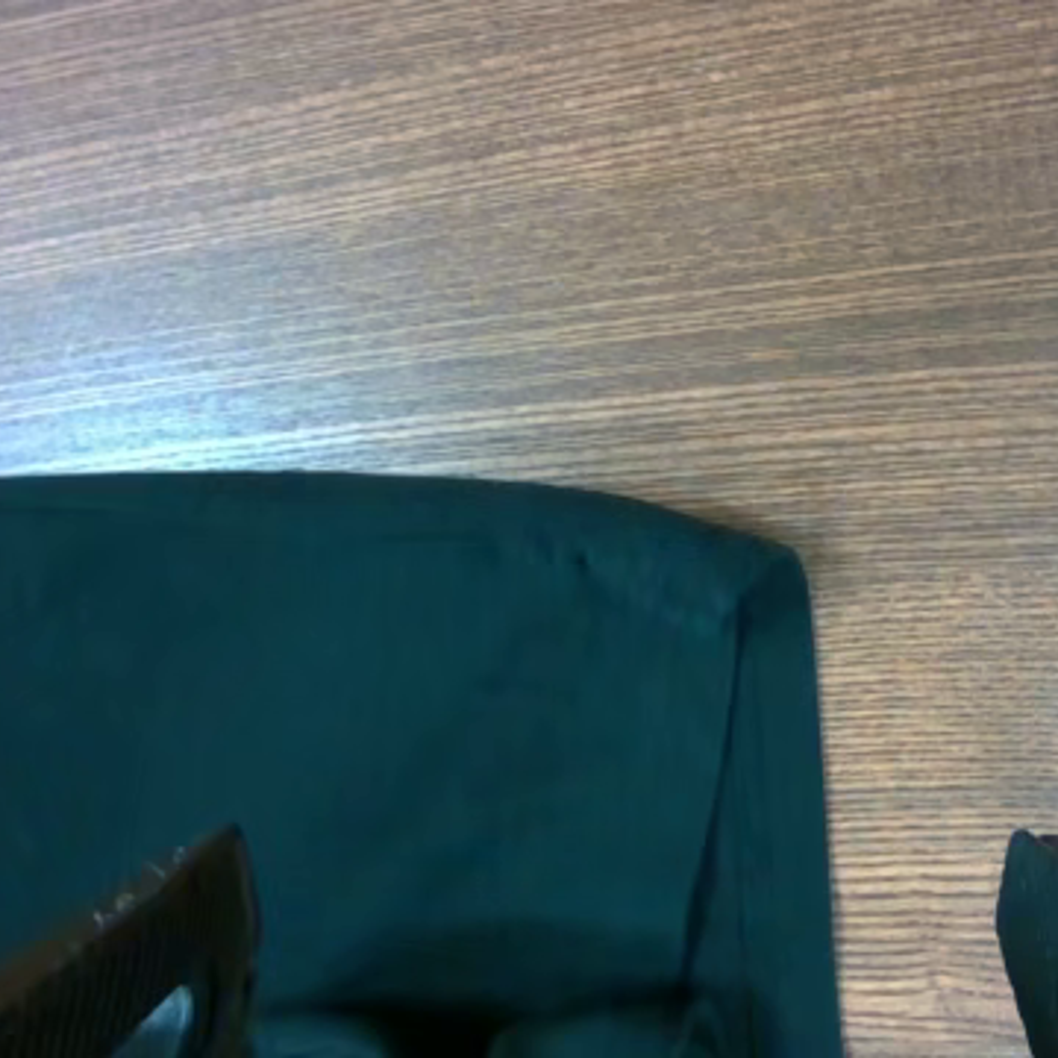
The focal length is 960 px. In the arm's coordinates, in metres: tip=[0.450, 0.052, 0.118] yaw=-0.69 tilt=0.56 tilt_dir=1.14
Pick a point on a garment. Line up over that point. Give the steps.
Garment: at (454, 677)
Going straight down, the gripper lands at: (740, 740)
Error right in the image ~ -0.070 m
Error up in the image ~ 0.014 m
Image right, in the arm's axes = (cos(yaw), sin(yaw)) = (cos(-0.69), sin(-0.69)) = (0.771, -0.637)
Image up, in the arm's axes = (-sin(yaw), cos(yaw)) = (0.637, 0.771)
Move = error right * image right + error up * image up = -0.070 * (0.771, -0.637) + 0.014 * (0.637, 0.771) = (-0.045, 0.055) m
Goal = tip + move = (0.450, 0.052) + (-0.045, 0.055) = (0.405, 0.107) m
Distance to move = sqrt((-0.045)**2 + 0.055**2) = 0.071 m
Lined up before the move (within 0.02 m)? 0.071 >= 0.02, so no
